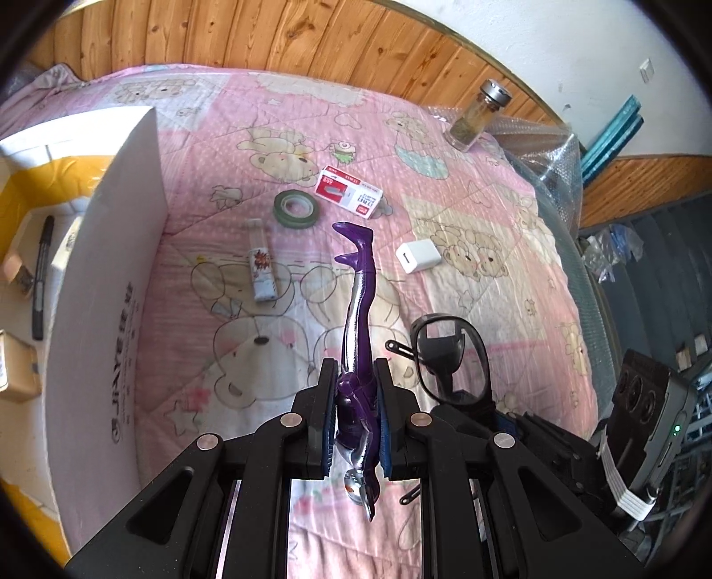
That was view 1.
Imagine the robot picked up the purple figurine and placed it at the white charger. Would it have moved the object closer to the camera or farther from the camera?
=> farther
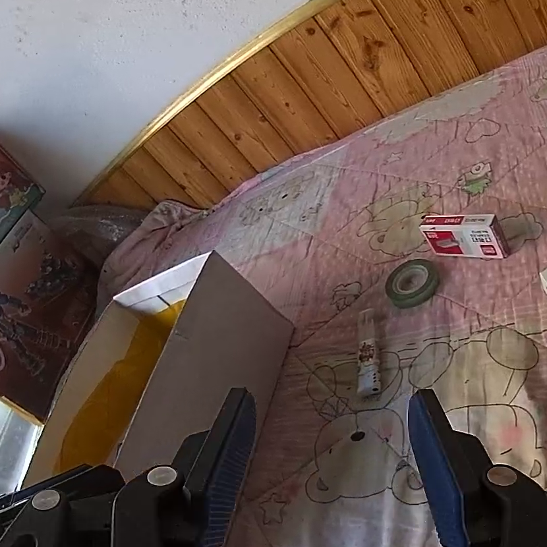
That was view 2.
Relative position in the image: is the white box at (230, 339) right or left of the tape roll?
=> left
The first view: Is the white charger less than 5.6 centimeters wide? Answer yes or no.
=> Yes
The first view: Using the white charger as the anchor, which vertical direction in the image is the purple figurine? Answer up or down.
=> down
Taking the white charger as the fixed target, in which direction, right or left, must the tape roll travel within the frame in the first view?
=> right
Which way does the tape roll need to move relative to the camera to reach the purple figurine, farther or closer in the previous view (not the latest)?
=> closer
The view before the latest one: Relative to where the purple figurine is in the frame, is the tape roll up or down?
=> up
